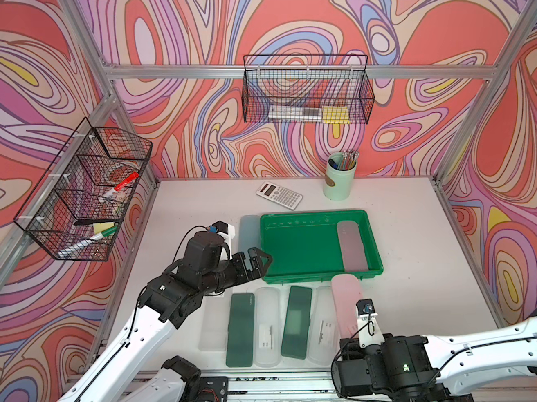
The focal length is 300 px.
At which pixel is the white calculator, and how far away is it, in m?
(279, 195), 1.158 m
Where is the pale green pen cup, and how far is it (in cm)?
(338, 184), 109.8 cm
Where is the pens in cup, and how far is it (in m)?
(347, 161), 1.071 m
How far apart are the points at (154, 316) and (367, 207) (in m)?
0.87
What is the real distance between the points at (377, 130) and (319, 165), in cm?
26.1
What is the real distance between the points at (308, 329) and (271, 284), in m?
0.17
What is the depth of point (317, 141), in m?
1.14
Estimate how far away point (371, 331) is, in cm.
60.5
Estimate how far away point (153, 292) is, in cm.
49.9
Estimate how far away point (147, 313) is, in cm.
47.7
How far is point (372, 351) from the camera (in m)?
0.58
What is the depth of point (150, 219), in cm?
110.9
